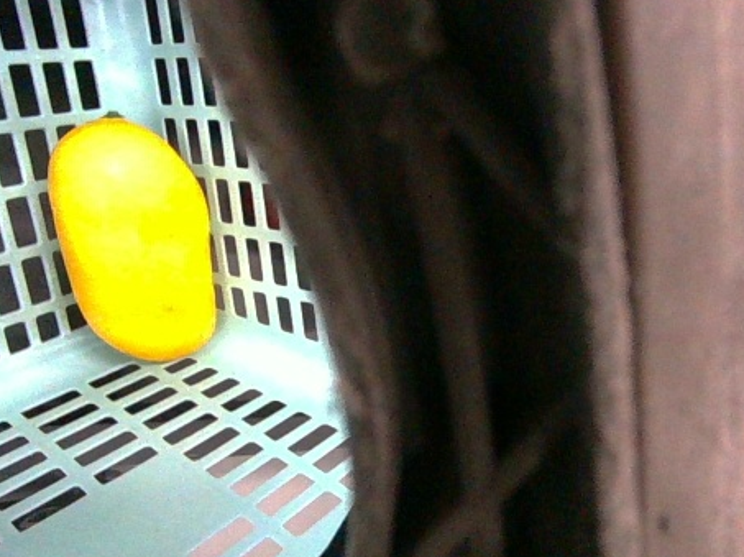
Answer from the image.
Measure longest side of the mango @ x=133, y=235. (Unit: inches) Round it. 4 in
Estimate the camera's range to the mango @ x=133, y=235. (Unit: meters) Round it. 0.27 m
